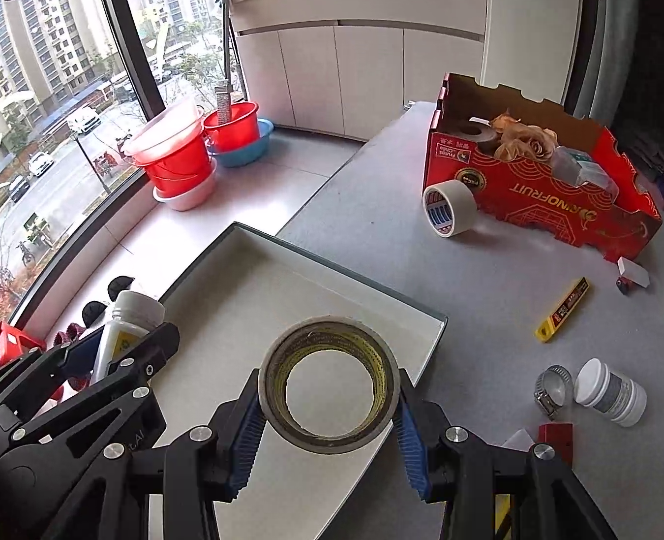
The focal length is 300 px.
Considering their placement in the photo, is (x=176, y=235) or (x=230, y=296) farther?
(x=176, y=235)

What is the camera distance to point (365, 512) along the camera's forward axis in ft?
0.50

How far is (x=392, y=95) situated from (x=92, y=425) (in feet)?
4.19

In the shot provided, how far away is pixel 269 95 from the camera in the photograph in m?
1.37

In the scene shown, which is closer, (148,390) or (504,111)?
(148,390)

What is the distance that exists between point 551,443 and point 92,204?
1.66 meters

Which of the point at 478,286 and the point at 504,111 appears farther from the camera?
the point at 504,111

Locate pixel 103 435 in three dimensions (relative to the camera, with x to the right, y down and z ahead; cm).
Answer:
(-7.2, 5.0, 6.4)

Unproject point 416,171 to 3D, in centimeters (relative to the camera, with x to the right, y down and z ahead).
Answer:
(10.6, -12.6, 35.9)

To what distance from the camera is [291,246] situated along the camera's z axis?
0.25m

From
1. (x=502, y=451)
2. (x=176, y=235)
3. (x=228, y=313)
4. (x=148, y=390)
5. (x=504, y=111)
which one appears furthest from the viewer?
(x=176, y=235)

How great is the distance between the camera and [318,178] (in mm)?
1254

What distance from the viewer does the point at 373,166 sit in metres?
0.37

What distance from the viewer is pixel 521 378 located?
0.20m

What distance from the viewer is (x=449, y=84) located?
0.38 m

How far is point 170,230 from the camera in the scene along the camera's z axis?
1.18 metres

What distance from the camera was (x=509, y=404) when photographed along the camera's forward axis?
7.30 inches

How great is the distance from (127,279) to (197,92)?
1104 millimetres

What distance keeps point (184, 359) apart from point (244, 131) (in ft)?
4.29

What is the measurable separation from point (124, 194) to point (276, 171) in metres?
0.74

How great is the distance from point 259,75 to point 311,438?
1.64 m

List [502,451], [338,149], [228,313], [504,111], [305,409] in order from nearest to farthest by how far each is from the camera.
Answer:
[502,451] < [305,409] < [228,313] < [504,111] < [338,149]

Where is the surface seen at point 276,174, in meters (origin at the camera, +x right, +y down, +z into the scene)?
(-0.247, -0.432, 1.311)
